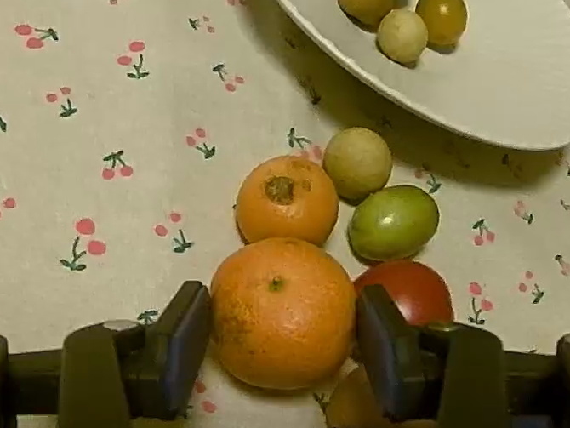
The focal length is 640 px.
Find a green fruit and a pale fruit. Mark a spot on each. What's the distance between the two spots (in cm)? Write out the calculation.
Green fruit: pixel (394, 223), depth ≈ 21.9 cm
Pale fruit: pixel (356, 162), depth ≈ 23.1 cm
Difference across the image ≈ 2.4 cm
Depth difference = 23.1 - 21.9 = 1.2 cm
Total distance = √(difference across the image² + depth difference²) = √(2.4² + 1.2²) = 2.7 cm
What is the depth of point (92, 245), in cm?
18.8
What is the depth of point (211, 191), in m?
0.217
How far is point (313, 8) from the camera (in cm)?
27.7
